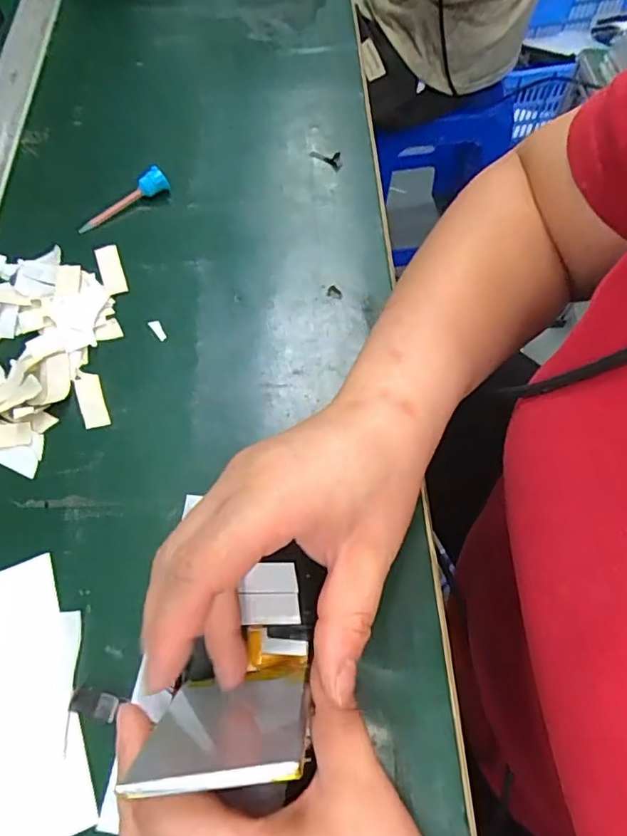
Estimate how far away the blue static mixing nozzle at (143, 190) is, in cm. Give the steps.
Edges: (80, 233), (158, 167)
Physical size ≈ 7.8 cm
Size in pixels = √((158 - 80)² + (233 - 167)²) = 102 px
Focal length ≈ 550 px
Distance = focal length · physical size / size in pixels = 550 · 7.8 / 102 = 42.1 cm
